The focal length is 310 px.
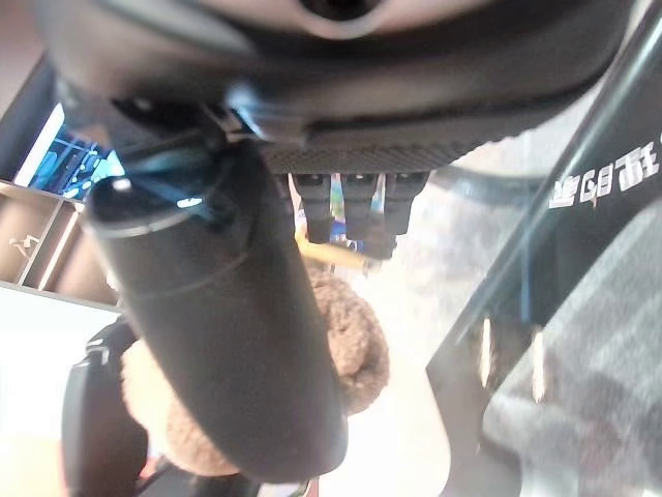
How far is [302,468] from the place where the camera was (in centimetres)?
10.2

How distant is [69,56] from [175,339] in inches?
1.96

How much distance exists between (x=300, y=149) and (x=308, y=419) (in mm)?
74

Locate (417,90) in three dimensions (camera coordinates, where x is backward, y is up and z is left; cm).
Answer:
(-4.7, 2.5, -1.3)

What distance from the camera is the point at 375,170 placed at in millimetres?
79

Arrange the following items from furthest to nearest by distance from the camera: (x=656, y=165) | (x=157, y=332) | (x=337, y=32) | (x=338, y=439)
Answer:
1. (x=656, y=165)
2. (x=338, y=439)
3. (x=157, y=332)
4. (x=337, y=32)

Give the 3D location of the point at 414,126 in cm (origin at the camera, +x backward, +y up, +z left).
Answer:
(-5.4, 2.3, -1.5)

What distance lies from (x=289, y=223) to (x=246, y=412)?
51 millimetres

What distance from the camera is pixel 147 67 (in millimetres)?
43

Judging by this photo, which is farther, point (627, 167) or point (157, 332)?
point (627, 167)

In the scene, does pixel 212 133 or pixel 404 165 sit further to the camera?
pixel 404 165

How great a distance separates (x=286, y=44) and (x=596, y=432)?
0.962 ft

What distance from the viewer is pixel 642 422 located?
0.190 m

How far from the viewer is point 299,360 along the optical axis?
0.078 metres

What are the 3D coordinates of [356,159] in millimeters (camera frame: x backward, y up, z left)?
(-73, 23, -6)

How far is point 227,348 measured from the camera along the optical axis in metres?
0.068

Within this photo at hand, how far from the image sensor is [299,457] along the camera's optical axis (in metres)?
0.098

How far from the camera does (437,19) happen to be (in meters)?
0.040

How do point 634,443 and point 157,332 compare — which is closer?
point 157,332

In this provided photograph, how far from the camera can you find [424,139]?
59 mm

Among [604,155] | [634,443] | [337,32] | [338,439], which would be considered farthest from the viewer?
[604,155]
